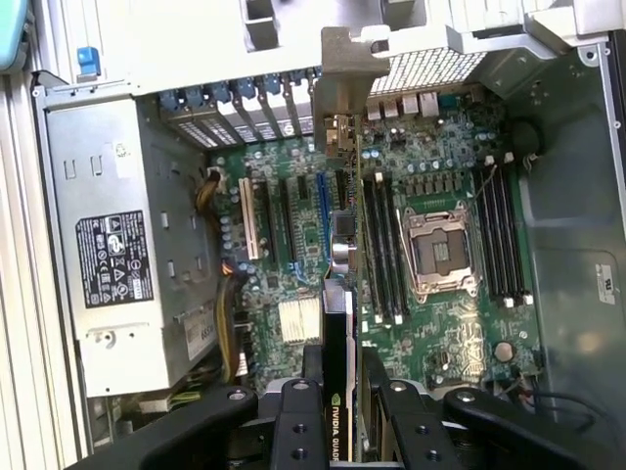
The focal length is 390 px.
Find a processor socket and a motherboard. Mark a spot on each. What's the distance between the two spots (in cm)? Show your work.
Processor socket: pixel (437, 244), depth: about 40.7 cm
Motherboard: pixel (448, 318), depth: about 40.9 cm
Offset across the image: about 8.0 cm
Depth offset = 40.9 - 40.7 = 0.2 cm
Distance = sqrt(offset across the image^2 + depth offset^2) = sqrt(8.0^2 + 0.2^2) = 8.0 cm
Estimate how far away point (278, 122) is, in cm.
36.4
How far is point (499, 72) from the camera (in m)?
0.327
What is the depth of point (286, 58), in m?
0.266
